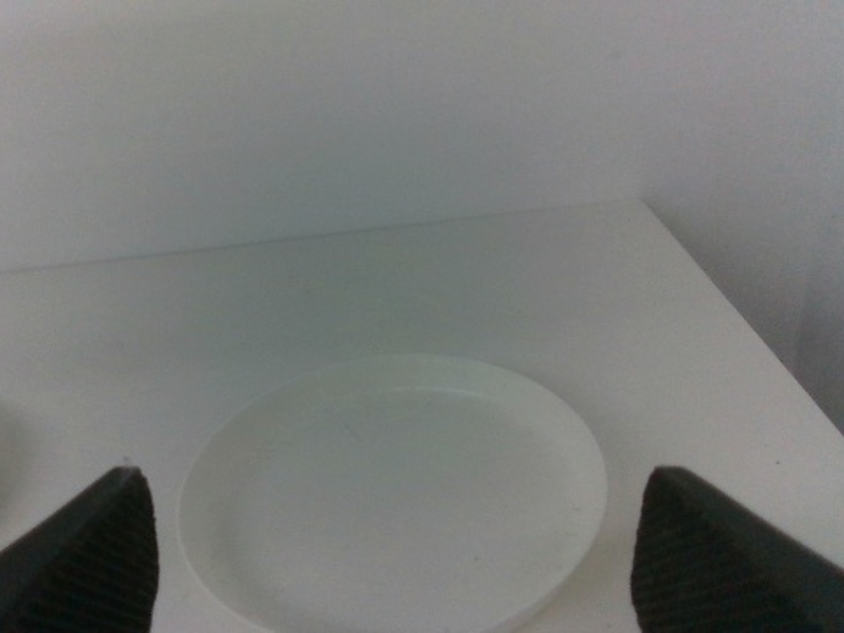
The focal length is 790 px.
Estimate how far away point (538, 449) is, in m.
0.373
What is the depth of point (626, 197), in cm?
63.3
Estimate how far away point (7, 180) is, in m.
0.627
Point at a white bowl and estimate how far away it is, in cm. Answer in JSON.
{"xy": [392, 487], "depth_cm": 36.6}
